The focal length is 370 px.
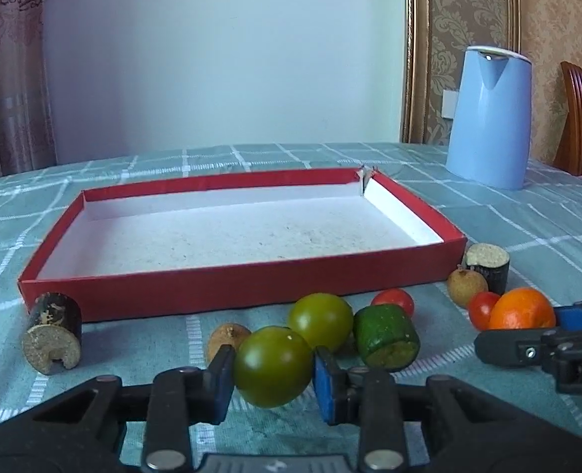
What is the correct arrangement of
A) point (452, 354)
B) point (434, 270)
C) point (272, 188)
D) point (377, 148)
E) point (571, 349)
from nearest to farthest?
point (571, 349) → point (452, 354) → point (434, 270) → point (272, 188) → point (377, 148)

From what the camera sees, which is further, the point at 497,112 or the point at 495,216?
the point at 497,112

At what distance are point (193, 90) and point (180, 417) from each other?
1198 millimetres

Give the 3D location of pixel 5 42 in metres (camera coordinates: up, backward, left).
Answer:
(0.646, -0.801, 0.895)

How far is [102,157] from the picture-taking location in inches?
46.64

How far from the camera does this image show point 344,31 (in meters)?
1.04

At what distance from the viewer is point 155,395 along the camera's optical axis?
0.265ft

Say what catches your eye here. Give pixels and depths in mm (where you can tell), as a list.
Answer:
- brown fruit [226,340]
- orange [521,310]: 176 mm

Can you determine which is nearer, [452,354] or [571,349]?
[571,349]

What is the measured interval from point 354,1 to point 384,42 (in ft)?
0.54

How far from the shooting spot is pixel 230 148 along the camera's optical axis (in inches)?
26.11

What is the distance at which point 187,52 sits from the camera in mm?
1062

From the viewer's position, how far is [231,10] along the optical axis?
1.01 metres

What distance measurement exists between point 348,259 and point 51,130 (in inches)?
52.49

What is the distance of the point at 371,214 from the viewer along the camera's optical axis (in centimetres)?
37.9

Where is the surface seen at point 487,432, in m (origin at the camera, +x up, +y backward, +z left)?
(-0.039, -0.061, -0.041)

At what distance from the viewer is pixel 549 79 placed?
1006 mm

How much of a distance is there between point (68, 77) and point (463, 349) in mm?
1381
